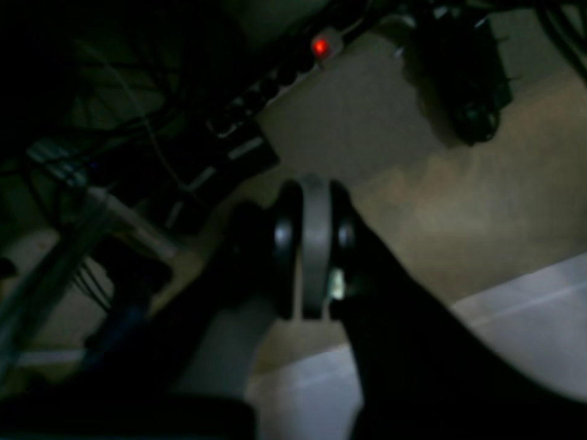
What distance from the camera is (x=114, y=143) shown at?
0.651 meters

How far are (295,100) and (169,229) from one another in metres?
0.434

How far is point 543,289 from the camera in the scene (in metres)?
0.903

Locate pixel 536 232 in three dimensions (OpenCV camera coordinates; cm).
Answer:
(64.3, 3.3, 85.0)

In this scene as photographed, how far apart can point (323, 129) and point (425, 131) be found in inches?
8.74

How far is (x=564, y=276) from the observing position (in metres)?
0.895

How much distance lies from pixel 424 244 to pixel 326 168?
34.9 centimetres

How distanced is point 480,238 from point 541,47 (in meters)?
0.460

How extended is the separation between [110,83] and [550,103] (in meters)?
0.842

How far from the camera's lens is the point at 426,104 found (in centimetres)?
67.6

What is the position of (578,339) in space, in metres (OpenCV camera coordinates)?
(0.722, 0.303, 0.800)

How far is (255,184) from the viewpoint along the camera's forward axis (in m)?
0.814

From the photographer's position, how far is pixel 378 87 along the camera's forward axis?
664mm

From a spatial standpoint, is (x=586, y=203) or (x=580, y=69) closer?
(x=580, y=69)

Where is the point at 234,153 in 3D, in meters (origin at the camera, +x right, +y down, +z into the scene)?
(-0.123, -0.139, 0.707)

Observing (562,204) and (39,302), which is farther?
(562,204)

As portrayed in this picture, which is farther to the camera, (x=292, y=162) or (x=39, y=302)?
(x=292, y=162)

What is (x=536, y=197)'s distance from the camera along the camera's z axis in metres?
0.784

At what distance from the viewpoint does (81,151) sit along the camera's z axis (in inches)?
25.75

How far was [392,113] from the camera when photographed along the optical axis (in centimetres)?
69.5

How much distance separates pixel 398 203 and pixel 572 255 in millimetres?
544
